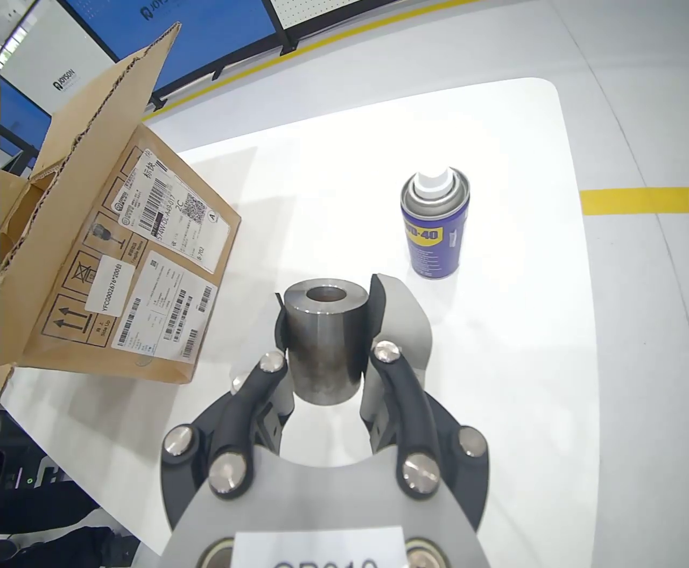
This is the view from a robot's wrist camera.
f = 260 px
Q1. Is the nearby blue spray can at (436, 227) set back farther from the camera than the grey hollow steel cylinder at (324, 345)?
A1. Yes

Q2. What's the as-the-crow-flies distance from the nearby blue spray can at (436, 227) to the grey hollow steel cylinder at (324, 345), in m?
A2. 0.121 m

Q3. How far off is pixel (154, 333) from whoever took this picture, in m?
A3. 0.258 m

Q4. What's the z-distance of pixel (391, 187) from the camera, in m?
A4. 0.298 m

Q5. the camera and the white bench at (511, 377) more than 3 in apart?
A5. Yes

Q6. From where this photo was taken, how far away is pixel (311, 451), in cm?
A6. 22.4 cm

